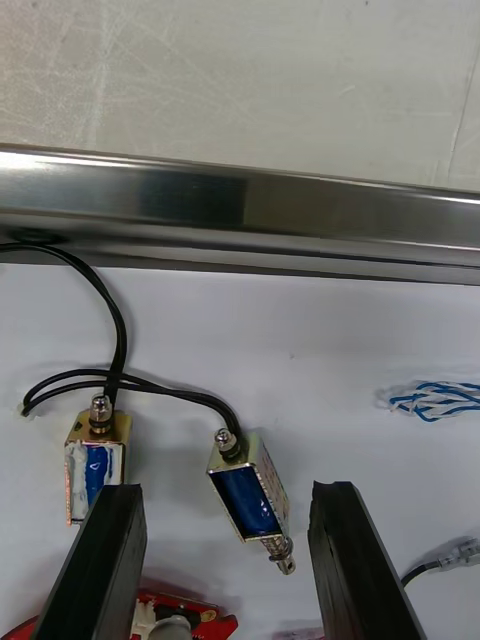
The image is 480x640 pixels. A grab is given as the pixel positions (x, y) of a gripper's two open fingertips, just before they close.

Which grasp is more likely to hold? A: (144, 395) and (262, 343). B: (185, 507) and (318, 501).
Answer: B

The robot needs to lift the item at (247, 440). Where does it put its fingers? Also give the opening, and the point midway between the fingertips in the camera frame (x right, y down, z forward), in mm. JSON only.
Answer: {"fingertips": [[198, 520], [313, 470]], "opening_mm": 41, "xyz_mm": [8, 60, 126]}

